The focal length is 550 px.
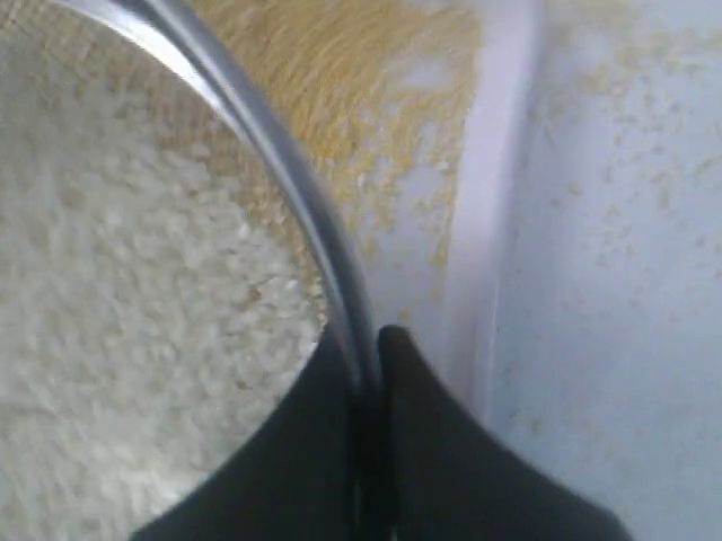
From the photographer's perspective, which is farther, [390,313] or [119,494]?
[390,313]

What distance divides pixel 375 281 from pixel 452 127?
0.063 m

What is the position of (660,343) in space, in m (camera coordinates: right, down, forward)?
(0.112, 0.036, 0.209)

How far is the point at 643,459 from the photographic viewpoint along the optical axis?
0.702 feet

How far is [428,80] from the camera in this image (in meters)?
0.200

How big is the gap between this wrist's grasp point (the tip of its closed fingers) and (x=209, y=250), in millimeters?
52

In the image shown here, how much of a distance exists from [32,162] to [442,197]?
13.0 cm

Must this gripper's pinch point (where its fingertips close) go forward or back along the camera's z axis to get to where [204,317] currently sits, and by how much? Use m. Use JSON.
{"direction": "forward", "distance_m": 0.021}

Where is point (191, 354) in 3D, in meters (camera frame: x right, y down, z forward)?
(-0.043, 0.027, 0.142)

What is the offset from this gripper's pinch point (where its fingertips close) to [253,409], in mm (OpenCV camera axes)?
(-27, 10, 24)

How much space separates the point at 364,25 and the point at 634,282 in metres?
0.135

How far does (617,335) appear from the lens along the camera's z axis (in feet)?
0.687

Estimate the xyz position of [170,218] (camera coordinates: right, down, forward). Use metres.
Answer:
(-0.047, -0.007, 0.138)

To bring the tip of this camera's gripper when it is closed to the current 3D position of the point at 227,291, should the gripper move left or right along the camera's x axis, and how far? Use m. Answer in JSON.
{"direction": "left", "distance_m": 0.033}

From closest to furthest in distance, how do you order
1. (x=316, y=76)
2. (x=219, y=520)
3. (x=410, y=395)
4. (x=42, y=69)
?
(x=219, y=520) < (x=410, y=395) < (x=42, y=69) < (x=316, y=76)

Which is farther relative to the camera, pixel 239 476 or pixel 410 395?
pixel 410 395

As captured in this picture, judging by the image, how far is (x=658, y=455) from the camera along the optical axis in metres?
0.214

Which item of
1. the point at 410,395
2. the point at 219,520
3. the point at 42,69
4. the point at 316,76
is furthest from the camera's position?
the point at 316,76

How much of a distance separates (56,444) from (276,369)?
5.9 centimetres

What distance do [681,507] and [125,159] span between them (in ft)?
0.759

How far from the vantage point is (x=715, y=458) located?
0.699ft

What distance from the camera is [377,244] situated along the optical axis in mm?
207

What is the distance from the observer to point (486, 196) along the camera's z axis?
205 mm

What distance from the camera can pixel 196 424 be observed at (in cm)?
14.5

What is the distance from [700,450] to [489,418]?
0.264 feet

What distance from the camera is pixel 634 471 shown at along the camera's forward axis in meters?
0.215
